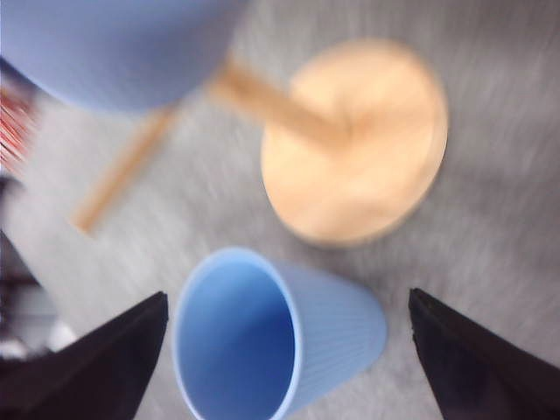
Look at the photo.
Depth of the point at <135, 101> from the viewer?
A. 3.3 cm
B. 6.6 cm
C. 13.1 cm
D. 1.7 cm
C
Give the depth of the point at <229, 34> relative to the camera.
A. 13.5 cm
B. 24.8 cm
A
In this picture, how far from the camera is the point at <430, 343>?
A. 22.8 cm
B. 10.8 cm
C. 2.4 cm
D. 5.1 cm
B
Identify the one closer to the camera: the point at <114, 347> or the point at <150, 110>.
A. the point at <114, 347>
B. the point at <150, 110>
A
How far does the point at <414, 256> lie from the point of view of this shot?
A. 50.6 cm
B. 11.8 cm
C. 104.8 cm
D. 24.4 cm
D
Is the point at <533, 104> out past 33 cm from the camera?
A. No
B. Yes
A
